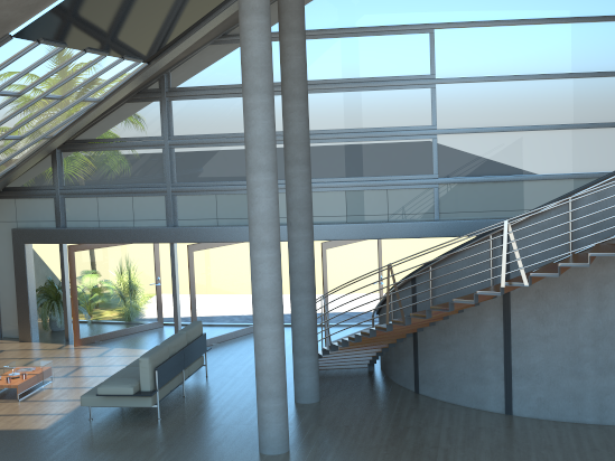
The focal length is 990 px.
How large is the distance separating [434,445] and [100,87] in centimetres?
849

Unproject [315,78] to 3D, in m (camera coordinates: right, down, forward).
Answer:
(0.14, -2.74, 17.96)

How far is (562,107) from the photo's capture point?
17.6 metres

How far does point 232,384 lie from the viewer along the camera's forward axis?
1574 centimetres

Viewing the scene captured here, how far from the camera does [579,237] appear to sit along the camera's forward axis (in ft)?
41.5

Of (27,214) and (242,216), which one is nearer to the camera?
(242,216)

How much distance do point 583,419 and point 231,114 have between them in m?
8.70

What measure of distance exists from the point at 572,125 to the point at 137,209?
324 inches

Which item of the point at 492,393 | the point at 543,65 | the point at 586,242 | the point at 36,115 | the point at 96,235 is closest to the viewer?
the point at 586,242

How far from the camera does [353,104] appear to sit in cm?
1790

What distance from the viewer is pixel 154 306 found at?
20.7 m

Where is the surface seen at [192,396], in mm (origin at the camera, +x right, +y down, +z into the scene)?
(-1752, 2528, 15088)

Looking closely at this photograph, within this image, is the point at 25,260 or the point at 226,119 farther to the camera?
the point at 25,260

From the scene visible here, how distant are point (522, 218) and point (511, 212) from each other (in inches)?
247

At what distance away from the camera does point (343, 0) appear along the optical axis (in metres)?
17.8

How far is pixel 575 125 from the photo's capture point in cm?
1759

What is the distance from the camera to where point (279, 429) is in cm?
1214

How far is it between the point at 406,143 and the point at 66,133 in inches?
246

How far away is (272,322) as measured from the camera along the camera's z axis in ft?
39.4

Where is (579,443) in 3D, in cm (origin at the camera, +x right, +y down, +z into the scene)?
(333, 261, 1209)

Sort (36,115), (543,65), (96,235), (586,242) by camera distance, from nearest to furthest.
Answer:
(586,242) < (36,115) < (543,65) < (96,235)

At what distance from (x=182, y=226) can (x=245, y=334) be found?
2.64 meters

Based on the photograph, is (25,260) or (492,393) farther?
(25,260)
